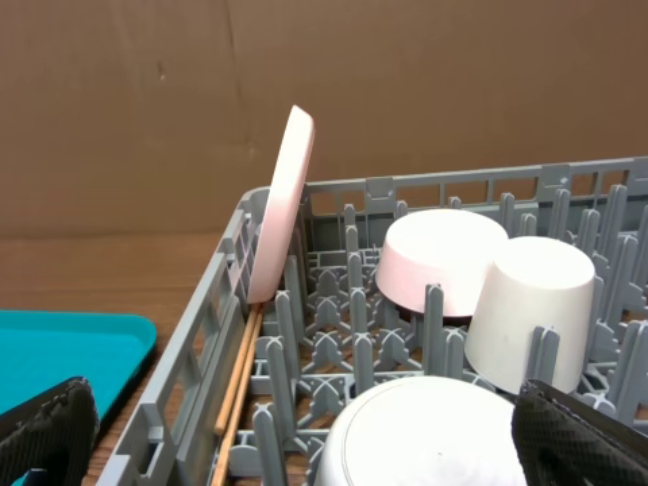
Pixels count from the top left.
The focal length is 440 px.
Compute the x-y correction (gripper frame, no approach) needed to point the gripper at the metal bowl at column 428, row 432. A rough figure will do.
Right 0.05 meters, down 0.08 meters.
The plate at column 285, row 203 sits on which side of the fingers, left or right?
Left.
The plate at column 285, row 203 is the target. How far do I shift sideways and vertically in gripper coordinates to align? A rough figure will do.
Left 0.01 meters, down 0.04 meters.
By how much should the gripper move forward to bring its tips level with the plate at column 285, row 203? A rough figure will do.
0.23 meters.
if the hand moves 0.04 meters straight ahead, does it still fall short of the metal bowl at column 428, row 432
Yep.
